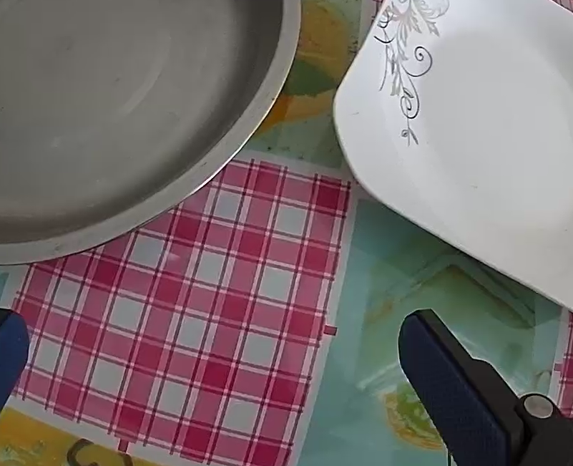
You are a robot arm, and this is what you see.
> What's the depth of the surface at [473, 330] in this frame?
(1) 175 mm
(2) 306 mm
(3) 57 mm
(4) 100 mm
1
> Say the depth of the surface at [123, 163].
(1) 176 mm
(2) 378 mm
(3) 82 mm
1
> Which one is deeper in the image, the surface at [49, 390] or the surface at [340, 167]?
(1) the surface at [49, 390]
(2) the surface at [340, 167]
2
